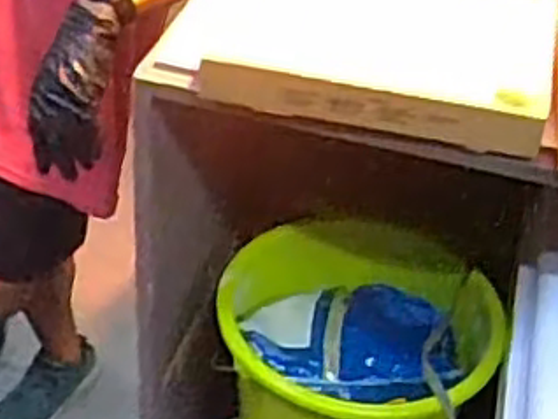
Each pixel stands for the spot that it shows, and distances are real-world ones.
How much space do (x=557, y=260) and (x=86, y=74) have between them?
534mm

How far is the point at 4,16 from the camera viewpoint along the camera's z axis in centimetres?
151.7

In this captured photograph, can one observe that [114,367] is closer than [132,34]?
No

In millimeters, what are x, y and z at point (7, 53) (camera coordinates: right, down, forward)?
(-396, -228, 1580)

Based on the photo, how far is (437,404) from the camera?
1136mm

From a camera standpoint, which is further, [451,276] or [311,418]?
[451,276]

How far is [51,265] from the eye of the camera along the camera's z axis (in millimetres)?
1870

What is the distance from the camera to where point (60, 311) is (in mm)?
1938

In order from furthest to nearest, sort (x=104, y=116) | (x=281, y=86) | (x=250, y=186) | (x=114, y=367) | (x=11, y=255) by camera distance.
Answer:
(x=114, y=367) > (x=11, y=255) > (x=250, y=186) > (x=104, y=116) > (x=281, y=86)

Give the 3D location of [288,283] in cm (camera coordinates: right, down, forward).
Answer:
(1.3, 9.5, 134.1)

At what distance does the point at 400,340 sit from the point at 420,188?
0.681ft

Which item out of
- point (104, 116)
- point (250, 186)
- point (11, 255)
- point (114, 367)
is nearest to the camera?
point (104, 116)

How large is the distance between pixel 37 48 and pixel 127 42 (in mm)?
480

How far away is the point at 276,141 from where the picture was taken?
3.876 feet

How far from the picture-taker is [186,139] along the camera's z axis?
3.633ft

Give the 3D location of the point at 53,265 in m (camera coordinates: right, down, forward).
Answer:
(-0.395, 0.100, 1.867)

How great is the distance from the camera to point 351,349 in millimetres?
1219

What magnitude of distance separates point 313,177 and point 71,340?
924 millimetres

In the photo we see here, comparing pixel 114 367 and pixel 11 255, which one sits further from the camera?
pixel 114 367

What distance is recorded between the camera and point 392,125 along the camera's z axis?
0.92 metres

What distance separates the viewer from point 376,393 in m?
1.15

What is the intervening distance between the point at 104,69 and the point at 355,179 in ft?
1.21

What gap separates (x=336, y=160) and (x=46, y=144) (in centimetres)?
33.7
